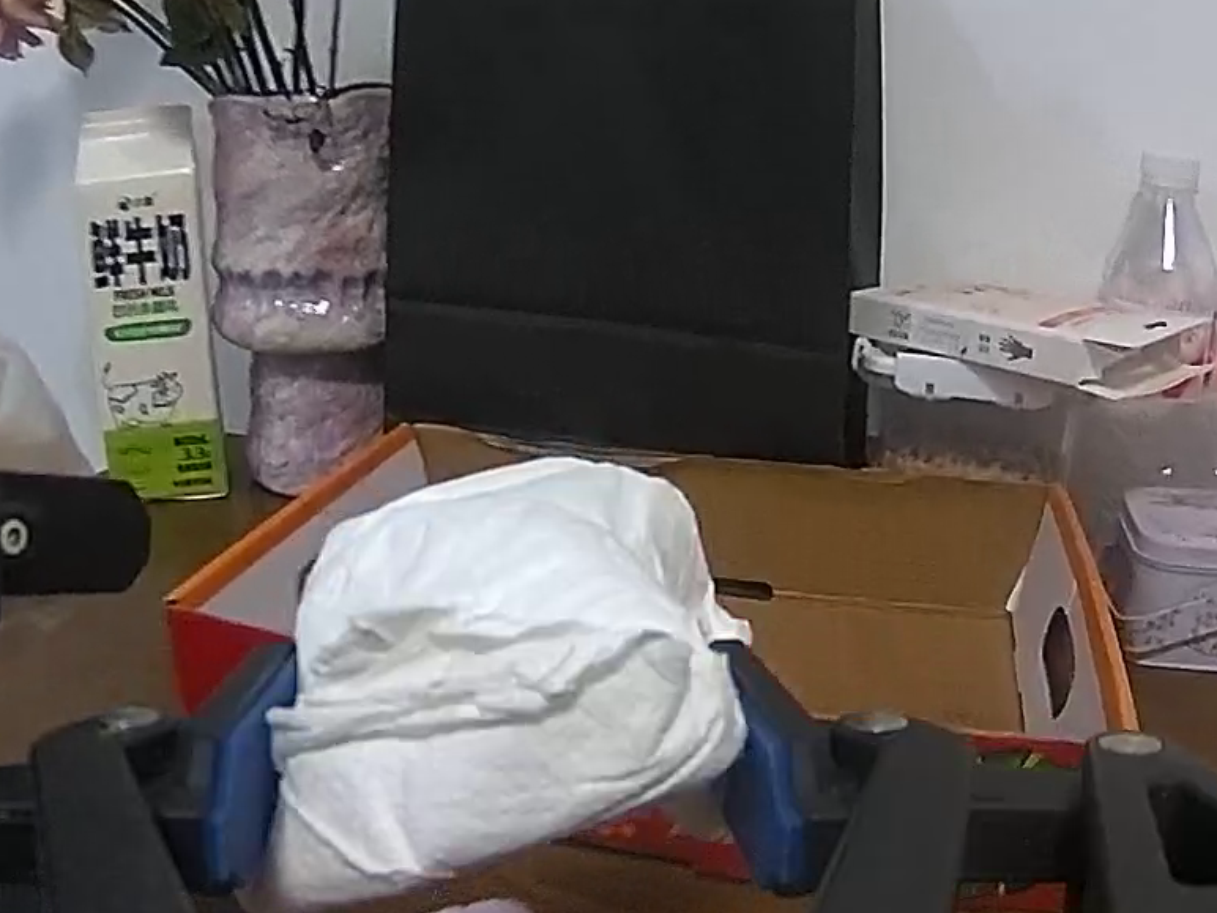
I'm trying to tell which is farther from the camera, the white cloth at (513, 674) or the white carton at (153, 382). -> Ranking the white cloth at (513, 674) and the white carton at (153, 382) by depth, the farther comes out as the white carton.
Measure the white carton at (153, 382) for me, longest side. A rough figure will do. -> The true length of the white carton at (153, 382), not its pixel size, is 23 cm.
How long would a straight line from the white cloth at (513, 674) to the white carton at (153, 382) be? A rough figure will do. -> The segment joining the white cloth at (513, 674) and the white carton at (153, 382) has a length of 60 cm.
